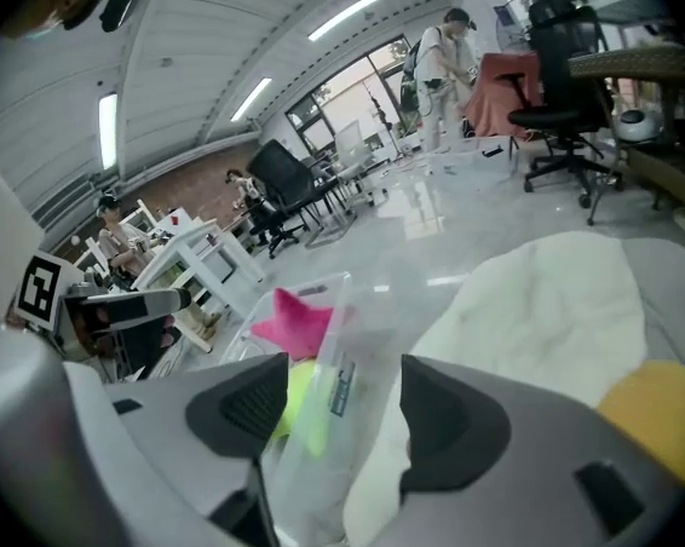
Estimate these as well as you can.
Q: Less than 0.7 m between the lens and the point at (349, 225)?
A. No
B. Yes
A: A
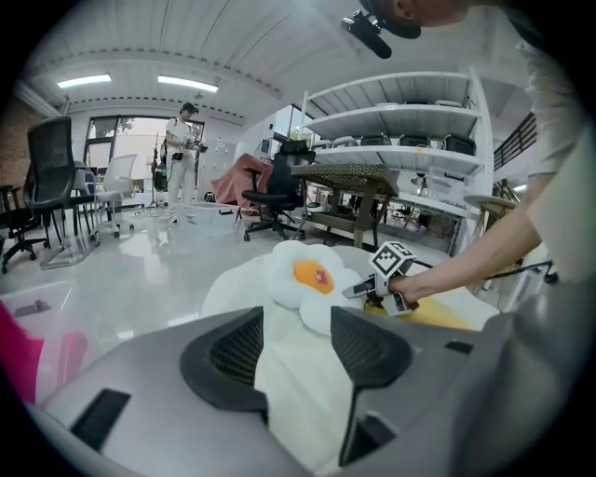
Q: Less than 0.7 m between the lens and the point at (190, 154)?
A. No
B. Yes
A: A
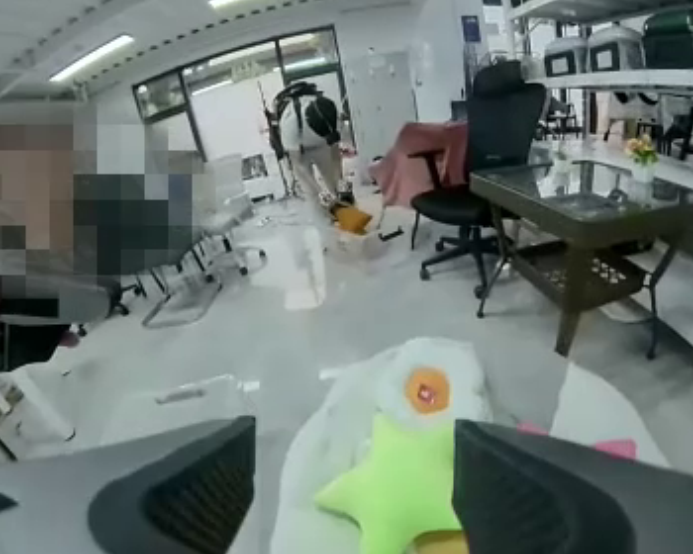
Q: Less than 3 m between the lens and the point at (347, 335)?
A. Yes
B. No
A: A
